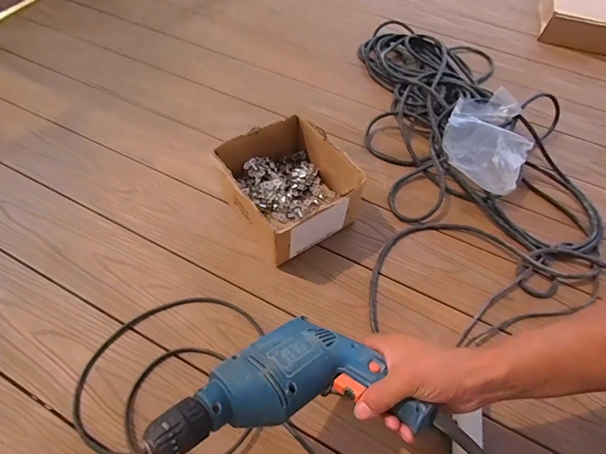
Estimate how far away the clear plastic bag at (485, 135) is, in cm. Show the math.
Edge pixels: (500, 86), (500, 195)
Actual size ≈ 22.6 cm
Apparent size = 195 - 86 = 109 px
Focal length ≈ 370 px
Distance from the camera = focal length × actual size / apparent size = 370 × 22.6 / 109 = 76.7 cm
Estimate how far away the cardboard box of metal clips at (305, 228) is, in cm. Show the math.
Edge pixels: (252, 128), (318, 243)
Actual size ≈ 24.8 cm
Apparent size = √((318 - 252)² + (243 - 128)²) = 133 px
Distance from the camera = focal length × actual size / apparent size = 370 × 24.8 / 133 = 69.0 cm
